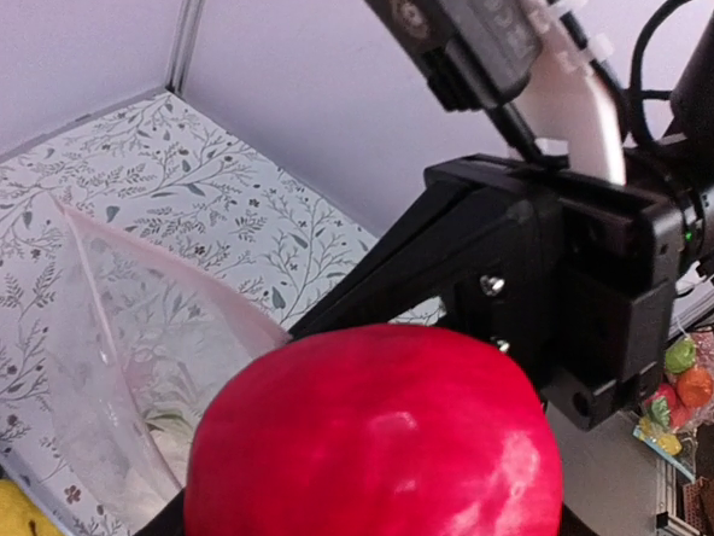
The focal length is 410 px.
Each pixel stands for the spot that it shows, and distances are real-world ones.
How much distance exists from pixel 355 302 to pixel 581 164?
77 mm

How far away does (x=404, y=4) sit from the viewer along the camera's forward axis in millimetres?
91

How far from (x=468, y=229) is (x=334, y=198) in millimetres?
596

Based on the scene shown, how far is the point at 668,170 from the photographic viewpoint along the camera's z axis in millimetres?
117

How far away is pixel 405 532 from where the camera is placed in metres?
0.045

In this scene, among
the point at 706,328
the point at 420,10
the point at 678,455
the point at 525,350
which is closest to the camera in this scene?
the point at 420,10

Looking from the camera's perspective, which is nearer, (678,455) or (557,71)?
(557,71)

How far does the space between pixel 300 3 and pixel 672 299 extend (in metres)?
0.653

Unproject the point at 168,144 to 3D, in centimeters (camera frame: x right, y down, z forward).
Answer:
(-30.3, -19.8, 59.4)

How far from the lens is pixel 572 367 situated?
106mm

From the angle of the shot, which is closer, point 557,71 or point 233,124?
point 557,71

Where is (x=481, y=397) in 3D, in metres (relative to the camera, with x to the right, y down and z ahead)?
(0.019, 0.020, 0.058)

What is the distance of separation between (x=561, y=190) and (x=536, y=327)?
4.1cm

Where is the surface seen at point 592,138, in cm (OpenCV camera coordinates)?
(6.5, -3.6, 9.7)

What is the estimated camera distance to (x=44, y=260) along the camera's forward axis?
390 millimetres

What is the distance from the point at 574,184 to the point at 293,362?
0.294 ft

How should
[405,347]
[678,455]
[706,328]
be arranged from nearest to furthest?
[405,347]
[706,328]
[678,455]

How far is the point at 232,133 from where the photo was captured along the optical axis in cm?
67.6

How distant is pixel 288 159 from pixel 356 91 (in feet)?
0.582

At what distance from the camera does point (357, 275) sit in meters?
0.120

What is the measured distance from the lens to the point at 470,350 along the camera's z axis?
0.067 metres

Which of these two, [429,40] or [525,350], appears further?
[525,350]

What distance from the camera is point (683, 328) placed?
0.537 meters
